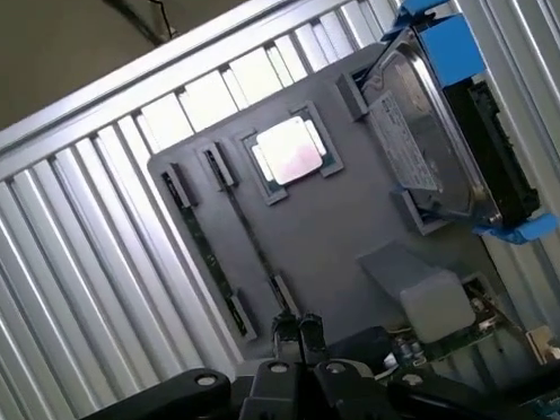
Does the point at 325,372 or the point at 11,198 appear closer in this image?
the point at 325,372

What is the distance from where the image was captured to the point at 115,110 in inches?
13.79

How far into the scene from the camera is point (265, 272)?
345mm

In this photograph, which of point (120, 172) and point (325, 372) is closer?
point (325, 372)

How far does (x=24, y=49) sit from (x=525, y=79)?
1.277 m

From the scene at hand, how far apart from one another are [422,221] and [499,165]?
0.119 m

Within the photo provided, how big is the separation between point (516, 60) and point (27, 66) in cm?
125.3

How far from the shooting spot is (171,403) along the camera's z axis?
91mm

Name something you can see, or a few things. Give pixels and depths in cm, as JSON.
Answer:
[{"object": "grey plastic holder tray", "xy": [330, 245], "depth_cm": 34.6}, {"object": "small square silver chip", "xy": [288, 150], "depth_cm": 32.9}, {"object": "ram", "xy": [202, 256], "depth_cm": 33.1}]

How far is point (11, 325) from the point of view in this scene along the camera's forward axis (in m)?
0.360

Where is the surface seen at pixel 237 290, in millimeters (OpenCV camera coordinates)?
(-33, 63, 346)

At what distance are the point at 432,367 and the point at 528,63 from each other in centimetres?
25.0

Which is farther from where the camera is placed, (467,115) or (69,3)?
(69,3)

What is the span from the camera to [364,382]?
0.337 feet

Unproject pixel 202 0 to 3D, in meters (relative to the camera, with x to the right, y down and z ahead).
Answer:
(-0.207, -0.562, 1.172)

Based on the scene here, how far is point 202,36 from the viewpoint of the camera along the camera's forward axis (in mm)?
345

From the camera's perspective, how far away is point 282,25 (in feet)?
1.134

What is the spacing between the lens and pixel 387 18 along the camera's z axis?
0.344 metres
